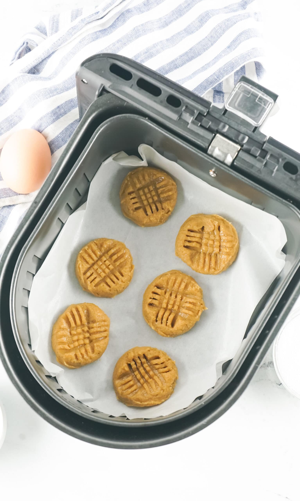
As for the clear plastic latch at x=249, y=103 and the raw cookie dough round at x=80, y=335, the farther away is the raw cookie dough round.
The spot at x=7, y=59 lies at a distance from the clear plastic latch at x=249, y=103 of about 29.6 cm.
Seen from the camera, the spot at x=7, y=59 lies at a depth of 64.7 cm.
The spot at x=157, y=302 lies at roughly 57.6 cm from the camera.
